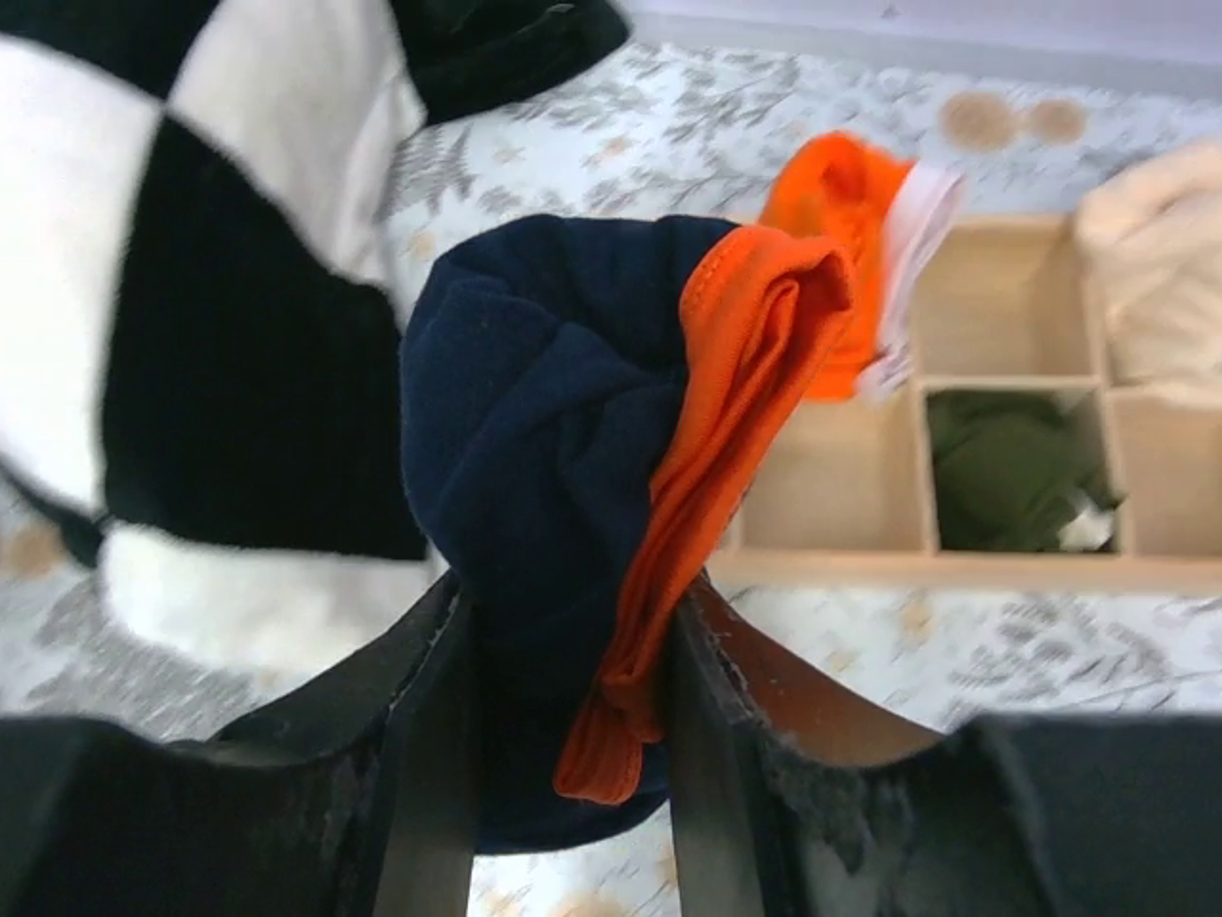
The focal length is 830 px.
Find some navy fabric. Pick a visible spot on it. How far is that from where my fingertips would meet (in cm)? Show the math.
Where the fingertips would meet: at (574, 570), depth ≈ 14.9 cm
Navy fabric: at (545, 373), depth ≈ 11.9 cm
Ahead = object depth − fingertip depth = 11.9 − 14.9 = -3.0 cm
Right of the fingertips ≈ -0.4 cm
Down from the fingertips ≈ -3.2 cm
Distance = √(ahead² + right² + down²) = √((-3.0)² + (-0.4)² + (-3.2)²) = 4.4 cm
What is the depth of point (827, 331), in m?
0.123
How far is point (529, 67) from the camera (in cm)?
45.2
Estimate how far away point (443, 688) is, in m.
0.096
